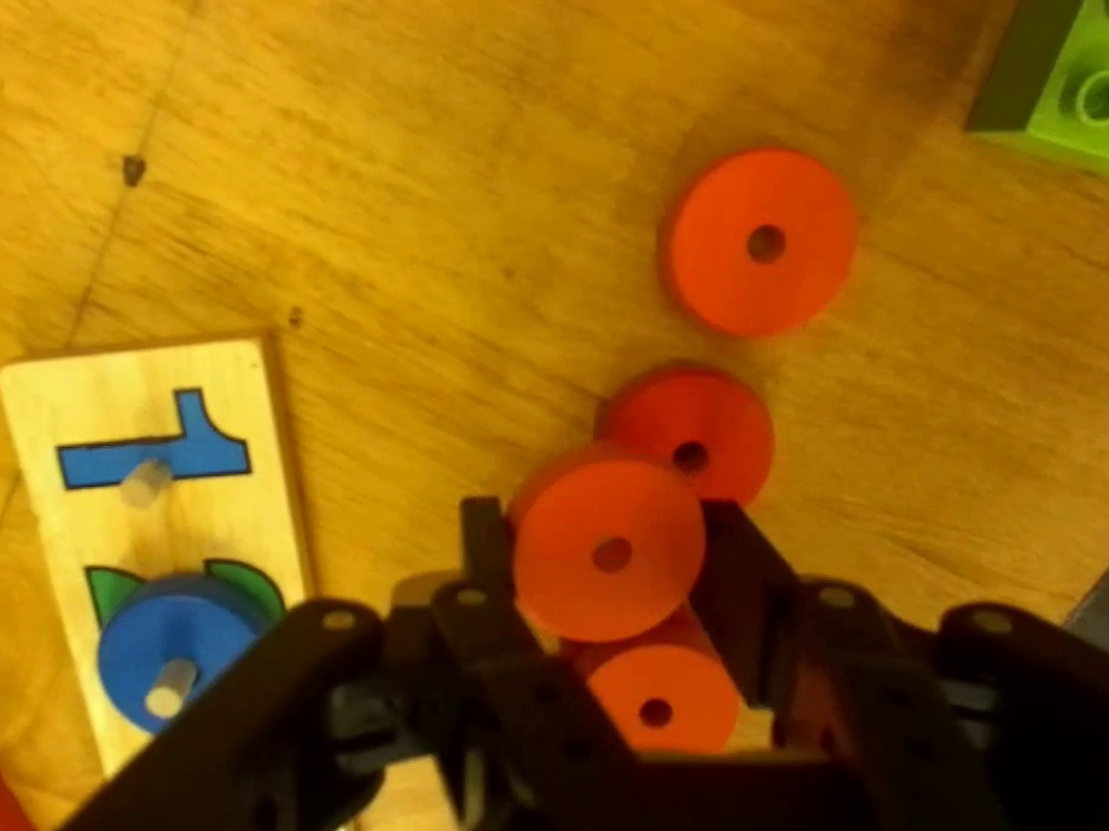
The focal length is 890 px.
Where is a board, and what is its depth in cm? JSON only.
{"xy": [173, 402], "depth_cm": 17.7}
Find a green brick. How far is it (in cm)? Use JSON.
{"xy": [1096, 92], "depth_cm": 15.0}
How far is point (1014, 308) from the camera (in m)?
0.183
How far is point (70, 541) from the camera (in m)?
0.187
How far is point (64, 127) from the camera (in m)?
0.172
